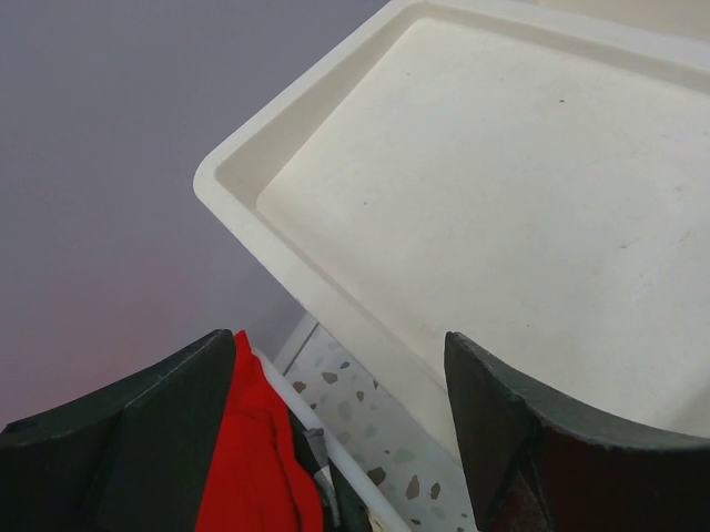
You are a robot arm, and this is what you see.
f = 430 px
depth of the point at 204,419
Roughly 11.8 centimetres.
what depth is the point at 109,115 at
Roughly 28.4 centimetres.
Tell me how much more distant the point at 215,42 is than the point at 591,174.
The point at 215,42 is 12.8 centimetres farther back.
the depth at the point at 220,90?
33.3 centimetres.
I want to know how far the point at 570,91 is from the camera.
The camera is 20.7 centimetres from the point at 570,91.
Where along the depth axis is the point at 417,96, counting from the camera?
Approximately 24.5 centimetres.
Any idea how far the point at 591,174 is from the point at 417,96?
Looks like 10.6 centimetres.
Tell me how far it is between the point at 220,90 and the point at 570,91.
roughly 25.1 centimetres
